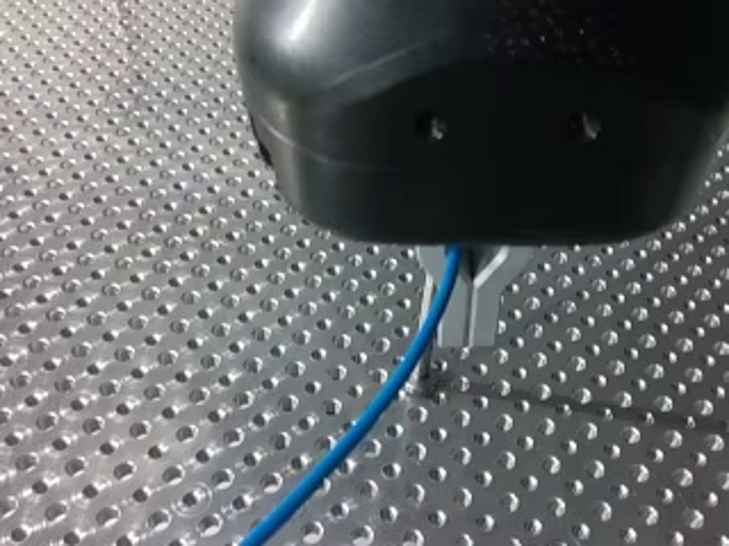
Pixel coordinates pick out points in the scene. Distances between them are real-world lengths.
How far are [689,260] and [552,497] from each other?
0.633 feet

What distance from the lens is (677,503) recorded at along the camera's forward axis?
0.290 metres

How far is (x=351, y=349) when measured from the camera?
345mm

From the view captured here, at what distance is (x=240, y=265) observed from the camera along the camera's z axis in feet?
1.262

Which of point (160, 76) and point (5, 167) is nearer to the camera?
point (5, 167)

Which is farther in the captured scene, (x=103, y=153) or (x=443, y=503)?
(x=103, y=153)

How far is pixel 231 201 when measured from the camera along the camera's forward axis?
42.6 centimetres

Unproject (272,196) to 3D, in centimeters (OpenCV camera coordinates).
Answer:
(-5.6, -4.7, 43.0)

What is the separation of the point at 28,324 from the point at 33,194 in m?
0.106

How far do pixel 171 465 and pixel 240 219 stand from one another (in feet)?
0.530

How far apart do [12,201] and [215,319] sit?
15.4 cm

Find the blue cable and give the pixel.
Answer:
[383, 399]

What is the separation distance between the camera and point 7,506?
28.2 centimetres

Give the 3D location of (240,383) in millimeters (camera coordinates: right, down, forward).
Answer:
(-58, 52, 328)

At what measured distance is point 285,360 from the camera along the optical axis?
339 mm

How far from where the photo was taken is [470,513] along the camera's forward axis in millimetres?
284

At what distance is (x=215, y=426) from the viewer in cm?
31.0

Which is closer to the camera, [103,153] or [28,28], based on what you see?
[103,153]
